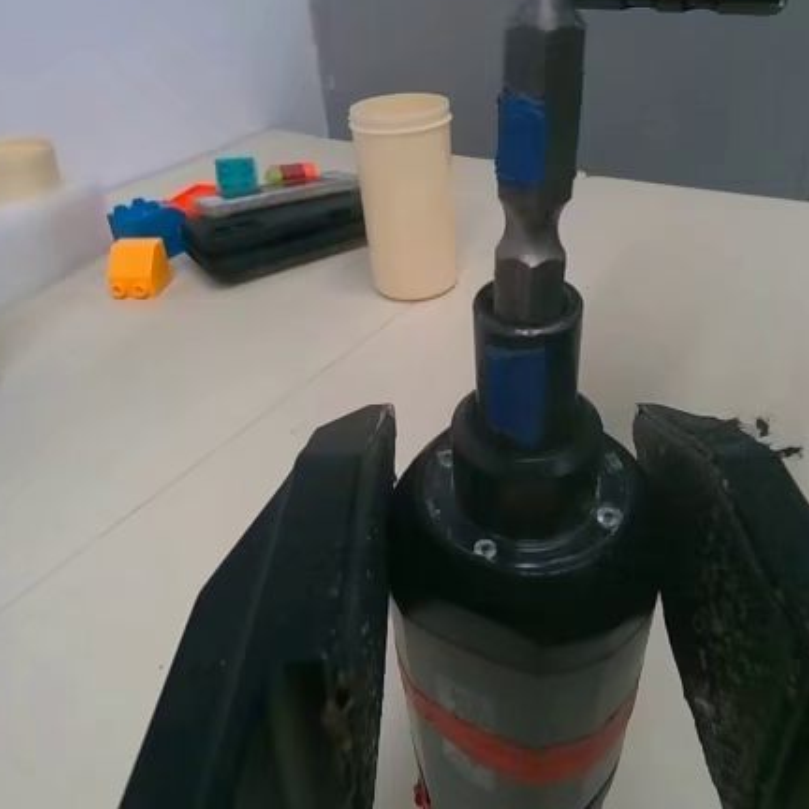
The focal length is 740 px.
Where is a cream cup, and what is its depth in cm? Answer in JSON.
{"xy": [403, 193], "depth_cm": 43.2}
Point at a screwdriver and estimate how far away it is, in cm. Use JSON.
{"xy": [521, 557], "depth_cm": 7.5}
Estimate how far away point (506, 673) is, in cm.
7.9
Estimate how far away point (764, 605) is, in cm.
6.2
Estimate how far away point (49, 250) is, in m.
0.524
